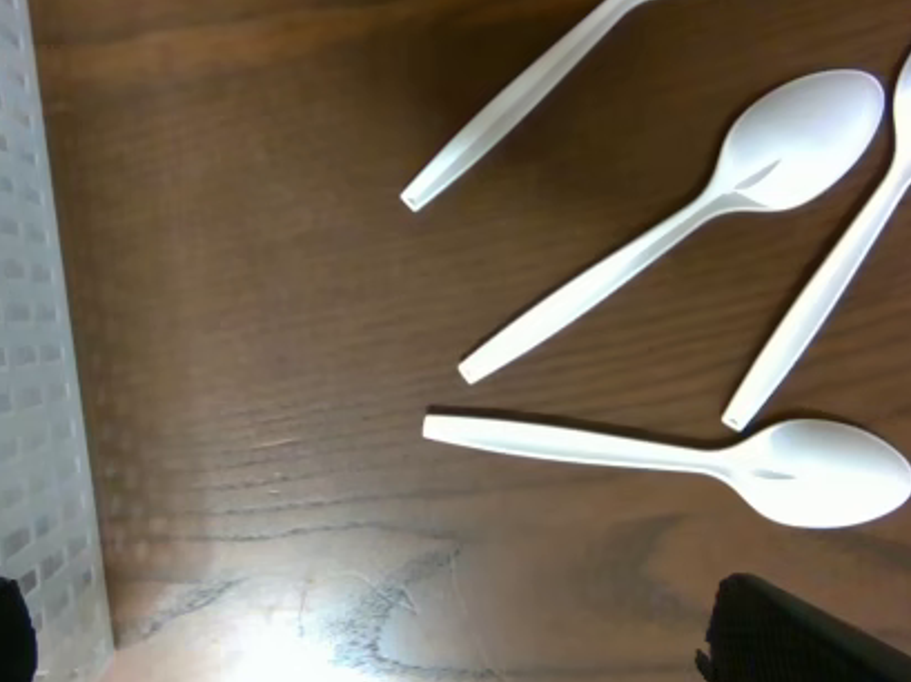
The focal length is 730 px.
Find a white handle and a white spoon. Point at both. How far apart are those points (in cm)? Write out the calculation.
White handle: pixel (816, 304), depth ≈ 24.2 cm
White spoon: pixel (820, 475), depth ≈ 24.4 cm
Offset in the image plane ≈ 5.8 cm
Depth offset = 24.4 - 24.2 = 0.2 cm
Straight-line distance = sqrt(offset in the image plane^2 + depth offset^2) = sqrt(5.8^2 + 0.2^2) = 5.8 cm
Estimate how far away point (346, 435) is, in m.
0.260
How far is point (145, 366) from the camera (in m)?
0.264
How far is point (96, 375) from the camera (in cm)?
26.6
